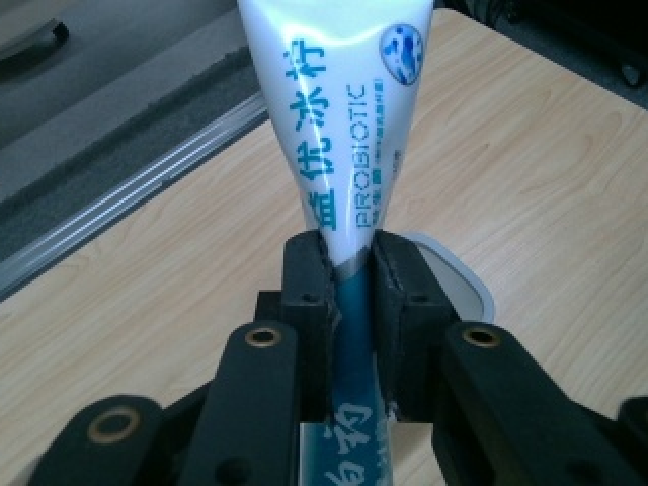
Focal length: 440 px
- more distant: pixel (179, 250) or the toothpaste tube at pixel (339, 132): pixel (179, 250)
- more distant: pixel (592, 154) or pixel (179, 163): pixel (179, 163)
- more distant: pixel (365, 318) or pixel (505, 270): pixel (505, 270)
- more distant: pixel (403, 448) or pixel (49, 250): pixel (49, 250)
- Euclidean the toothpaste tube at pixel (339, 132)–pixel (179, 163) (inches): 49.0
